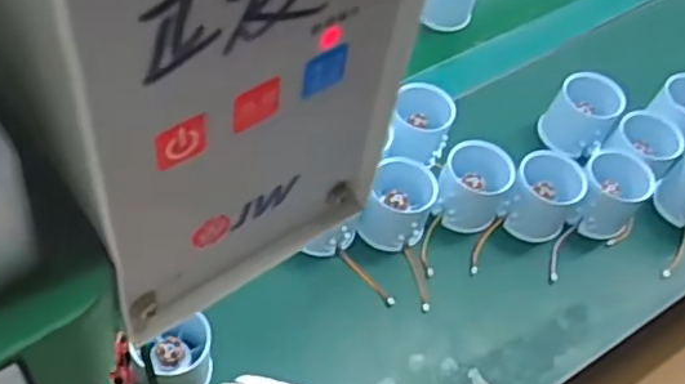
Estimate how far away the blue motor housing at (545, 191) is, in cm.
59.6
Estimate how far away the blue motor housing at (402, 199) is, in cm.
58.2
